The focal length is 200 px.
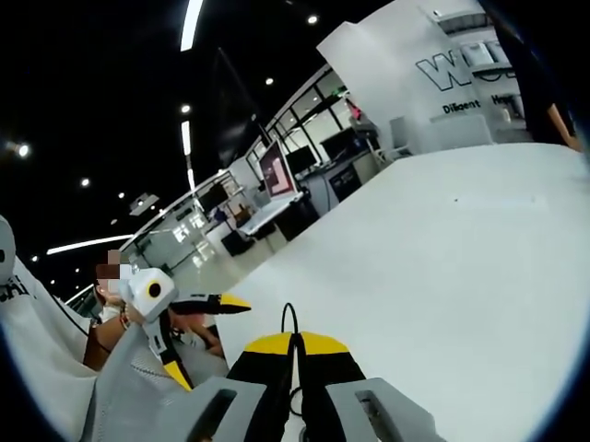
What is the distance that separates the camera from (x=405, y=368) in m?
0.151

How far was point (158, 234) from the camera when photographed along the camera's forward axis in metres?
4.426

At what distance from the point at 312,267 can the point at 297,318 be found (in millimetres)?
153

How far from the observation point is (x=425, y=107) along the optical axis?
134.1cm

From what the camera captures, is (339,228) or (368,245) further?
(339,228)

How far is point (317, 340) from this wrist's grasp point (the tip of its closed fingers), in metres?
0.036

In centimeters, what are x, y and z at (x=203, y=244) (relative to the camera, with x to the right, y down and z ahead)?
(-250.1, 19.9, 480.4)

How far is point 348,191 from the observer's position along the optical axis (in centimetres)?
217.5

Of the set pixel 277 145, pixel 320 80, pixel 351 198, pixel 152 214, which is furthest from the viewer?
pixel 152 214

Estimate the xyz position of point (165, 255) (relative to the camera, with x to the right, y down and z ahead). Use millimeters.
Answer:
(-3646, 514, 4523)

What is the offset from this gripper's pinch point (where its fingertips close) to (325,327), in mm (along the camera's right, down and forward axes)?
(41, 77, 149)

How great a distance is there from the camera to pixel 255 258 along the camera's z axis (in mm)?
3054

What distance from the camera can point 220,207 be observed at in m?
3.577

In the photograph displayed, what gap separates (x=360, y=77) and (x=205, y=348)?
2.840 metres

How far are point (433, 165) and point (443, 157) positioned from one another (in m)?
0.126

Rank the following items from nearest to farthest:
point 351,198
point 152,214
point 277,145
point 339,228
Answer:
1. point 339,228
2. point 277,145
3. point 351,198
4. point 152,214

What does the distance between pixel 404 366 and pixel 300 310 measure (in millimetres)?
217

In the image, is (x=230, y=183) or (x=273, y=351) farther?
(x=230, y=183)

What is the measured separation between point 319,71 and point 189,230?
4809 mm

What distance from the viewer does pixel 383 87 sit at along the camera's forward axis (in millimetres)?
1551

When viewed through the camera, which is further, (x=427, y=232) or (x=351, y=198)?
(x=351, y=198)

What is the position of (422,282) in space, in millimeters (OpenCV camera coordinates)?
(188, 68, 242)

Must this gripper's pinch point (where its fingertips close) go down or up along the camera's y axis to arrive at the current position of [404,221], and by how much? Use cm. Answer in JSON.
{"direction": "up", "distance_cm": 9.9}

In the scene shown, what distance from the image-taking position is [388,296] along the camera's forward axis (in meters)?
0.260

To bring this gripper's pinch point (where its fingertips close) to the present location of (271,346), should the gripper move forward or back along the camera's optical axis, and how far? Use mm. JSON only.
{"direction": "back", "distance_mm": 42}

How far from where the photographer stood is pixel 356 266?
1.212 ft

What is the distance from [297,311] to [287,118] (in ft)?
14.865
